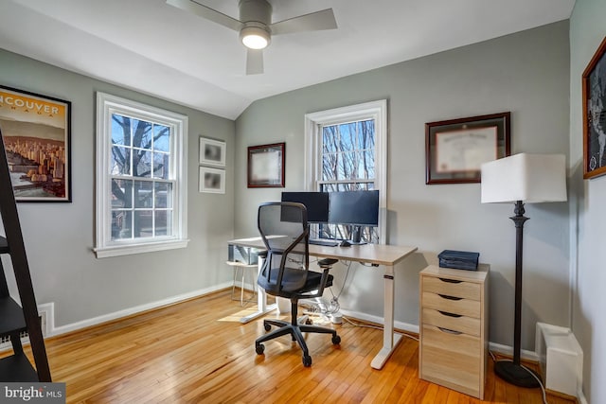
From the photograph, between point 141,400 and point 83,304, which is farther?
point 83,304

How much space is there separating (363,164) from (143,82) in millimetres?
2376

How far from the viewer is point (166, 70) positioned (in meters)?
3.01

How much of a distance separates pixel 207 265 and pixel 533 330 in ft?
10.9

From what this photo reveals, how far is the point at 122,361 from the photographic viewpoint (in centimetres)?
223

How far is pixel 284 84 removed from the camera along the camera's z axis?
11.1 feet

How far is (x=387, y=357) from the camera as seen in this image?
226 centimetres

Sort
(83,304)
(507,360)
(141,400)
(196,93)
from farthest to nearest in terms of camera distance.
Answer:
(196,93) → (83,304) → (507,360) → (141,400)

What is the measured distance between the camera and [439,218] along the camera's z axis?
2604 mm

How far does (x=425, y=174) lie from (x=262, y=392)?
6.92ft

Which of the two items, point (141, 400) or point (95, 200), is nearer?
point (141, 400)

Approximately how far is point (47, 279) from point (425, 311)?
9.91 ft

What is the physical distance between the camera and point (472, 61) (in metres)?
2.47

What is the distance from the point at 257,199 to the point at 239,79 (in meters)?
1.44

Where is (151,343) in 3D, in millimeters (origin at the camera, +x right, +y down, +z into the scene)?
(-1262, 1187, 2520)

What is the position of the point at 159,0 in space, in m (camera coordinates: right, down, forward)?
(-0.94, -1.32, 1.98)

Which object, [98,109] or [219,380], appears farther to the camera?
[98,109]

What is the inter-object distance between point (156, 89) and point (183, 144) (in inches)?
25.3

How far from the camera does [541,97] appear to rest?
2.22m

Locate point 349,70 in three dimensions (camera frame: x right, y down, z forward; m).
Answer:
(0.47, -1.32, 3.01)

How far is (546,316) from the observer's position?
2191 mm

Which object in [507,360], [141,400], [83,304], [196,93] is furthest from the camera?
[196,93]

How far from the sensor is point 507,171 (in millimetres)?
1844
